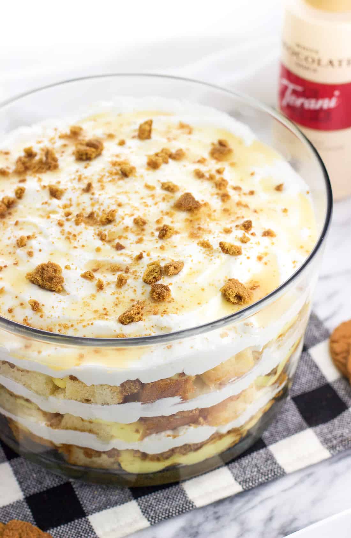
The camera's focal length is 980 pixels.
Please tell me the depth of the crumbled cookie topping seen at <47, 276> as seen from the camera.
Options: 0.579 m | 0.337 m | 0.996 m | 0.196 m
0.579 m
Checking: how far is the crumbled cookie topping seen at <47, 276> from the point at <197, 13>?
Options: 0.659 m | 0.379 m
0.379 m
Depth reading at the point at <197, 13>?
Options: 0.866 m | 1.282 m
0.866 m
Tell me the distance from the camera to the point at <327, 277>.
Options: 0.375 m | 0.776 m
0.776 m
quick q: the point at <305, 3> under 2 m from the cam?
Options: No | Yes
Yes
Please report the distance between the lens and the point at <298, 65>.
Options: 0.776 m | 0.416 m
0.776 m
